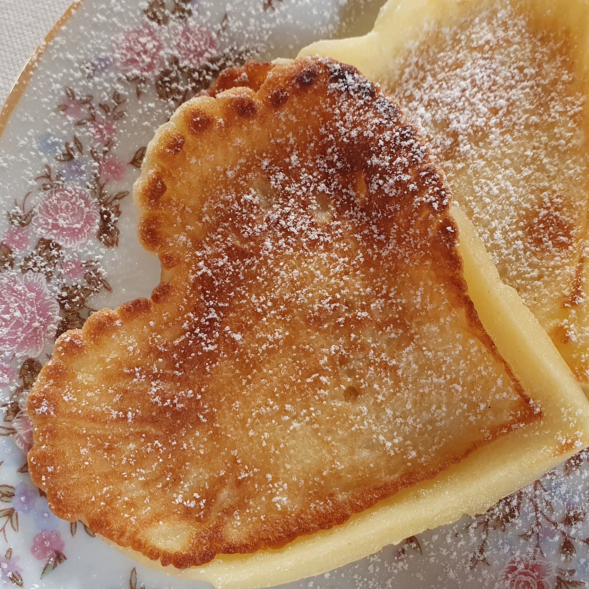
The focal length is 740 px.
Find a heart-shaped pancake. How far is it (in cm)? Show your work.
Position in the image: (285, 337)
Opposite edges: (110, 539), (431, 165)
Apparent size = √((431 - 110)² + (539 - 165)²) = 493 px
Physical size ≈ 8.5 cm
Distance from the camera = focal length · physical size / apparent size = 740 · 8.5 / 493 = 12.8 cm
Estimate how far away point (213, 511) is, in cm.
12.7
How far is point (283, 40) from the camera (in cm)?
15.0
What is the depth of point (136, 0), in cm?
14.4
